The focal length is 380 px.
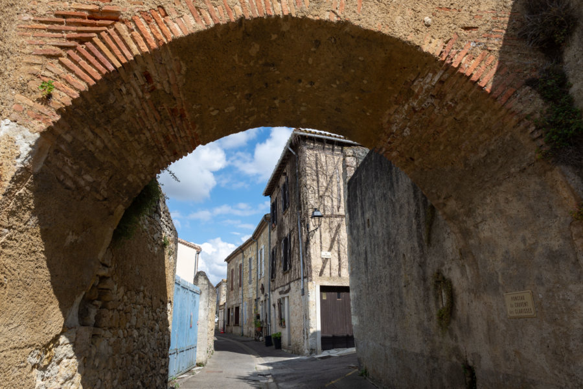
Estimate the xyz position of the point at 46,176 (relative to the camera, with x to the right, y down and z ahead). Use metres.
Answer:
(-1.67, -0.13, 2.62)

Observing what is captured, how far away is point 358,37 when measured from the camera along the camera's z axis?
310cm

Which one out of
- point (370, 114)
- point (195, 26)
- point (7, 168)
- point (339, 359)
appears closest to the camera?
point (7, 168)

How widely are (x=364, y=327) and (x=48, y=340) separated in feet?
20.1

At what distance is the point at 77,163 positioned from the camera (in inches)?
114

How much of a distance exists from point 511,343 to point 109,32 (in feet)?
13.7

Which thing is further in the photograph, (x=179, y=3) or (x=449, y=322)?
(x=449, y=322)

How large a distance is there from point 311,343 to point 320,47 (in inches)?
456

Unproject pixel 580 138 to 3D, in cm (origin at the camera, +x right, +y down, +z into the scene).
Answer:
(215, -42, 285)

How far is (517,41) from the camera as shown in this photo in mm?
3207

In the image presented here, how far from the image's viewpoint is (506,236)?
11.3ft

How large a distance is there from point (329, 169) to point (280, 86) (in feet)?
38.0

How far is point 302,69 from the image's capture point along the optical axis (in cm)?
346

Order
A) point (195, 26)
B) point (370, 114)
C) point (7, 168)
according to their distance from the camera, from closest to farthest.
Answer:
point (7, 168), point (195, 26), point (370, 114)

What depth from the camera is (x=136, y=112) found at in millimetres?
3080

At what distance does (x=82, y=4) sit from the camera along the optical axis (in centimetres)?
273

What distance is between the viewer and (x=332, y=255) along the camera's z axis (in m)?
14.2

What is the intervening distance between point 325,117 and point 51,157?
104 inches

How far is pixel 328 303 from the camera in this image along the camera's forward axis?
1375cm

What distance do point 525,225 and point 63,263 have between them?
380 cm

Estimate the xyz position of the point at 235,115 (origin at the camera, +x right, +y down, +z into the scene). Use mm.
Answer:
(-583, -819, 3980)

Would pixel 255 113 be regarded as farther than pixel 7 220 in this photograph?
Yes

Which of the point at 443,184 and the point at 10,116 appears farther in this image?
the point at 443,184
